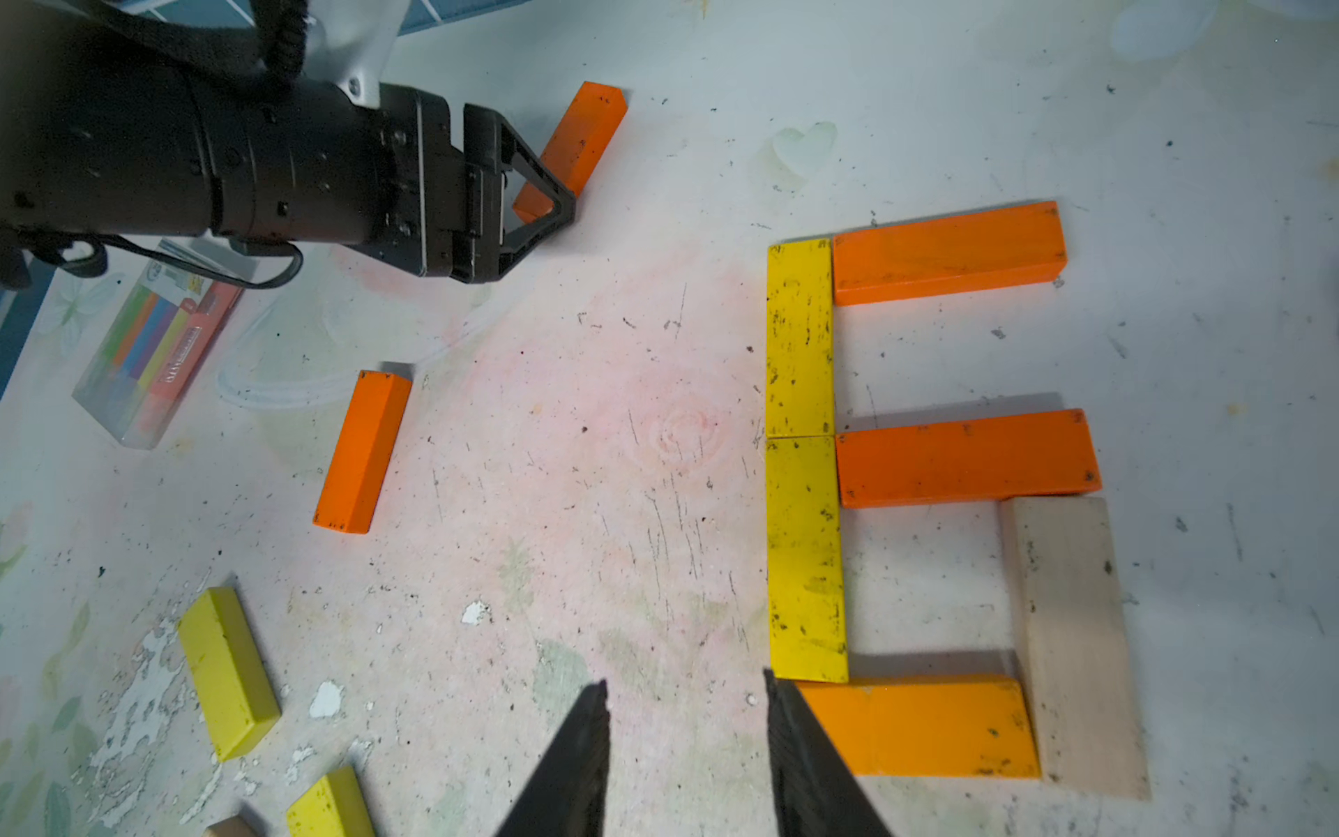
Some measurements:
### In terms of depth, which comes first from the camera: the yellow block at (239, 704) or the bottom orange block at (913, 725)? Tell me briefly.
Going with the bottom orange block.

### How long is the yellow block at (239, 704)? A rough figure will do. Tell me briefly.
About 92 mm, I think.

